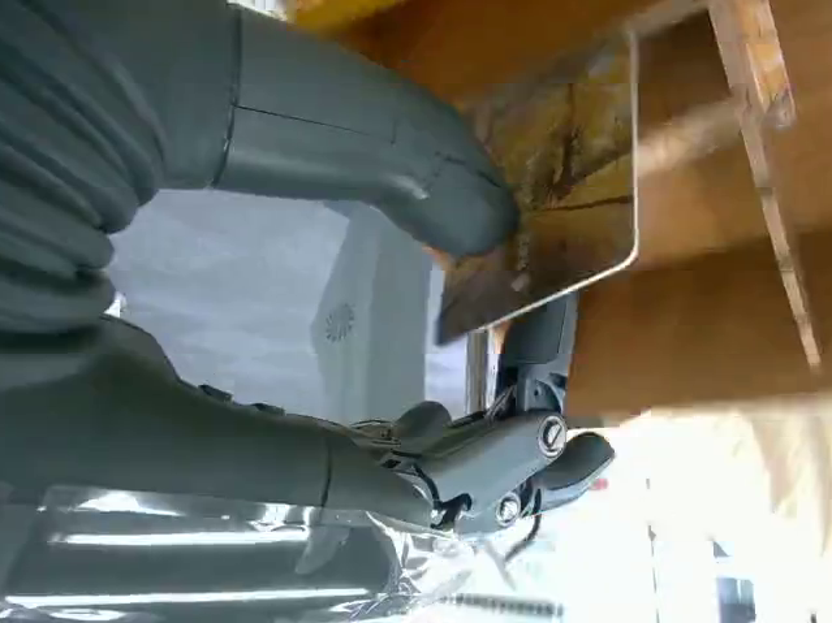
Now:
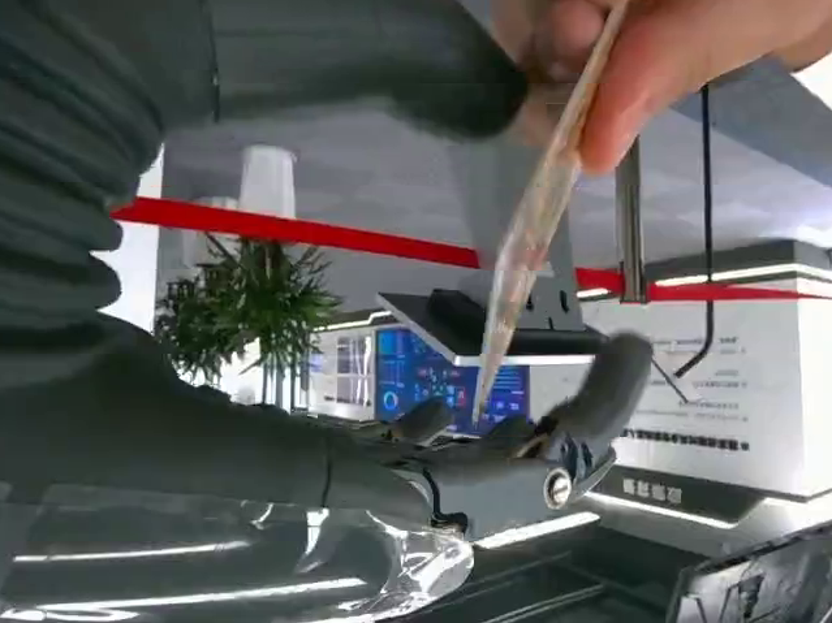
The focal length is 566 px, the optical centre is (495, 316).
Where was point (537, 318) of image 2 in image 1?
hidden
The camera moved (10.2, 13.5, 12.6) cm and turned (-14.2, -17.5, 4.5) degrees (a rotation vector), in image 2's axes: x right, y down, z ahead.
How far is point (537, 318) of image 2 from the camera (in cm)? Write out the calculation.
In image 1: hidden, so can't triangulate
Depth by eye ≈ 110.6 cm
